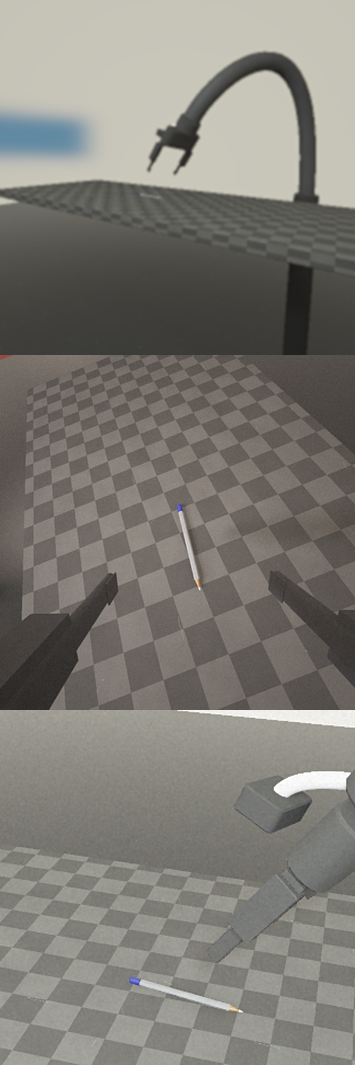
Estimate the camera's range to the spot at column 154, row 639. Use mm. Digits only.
184
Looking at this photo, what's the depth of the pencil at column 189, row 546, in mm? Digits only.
211
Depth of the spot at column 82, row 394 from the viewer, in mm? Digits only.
389
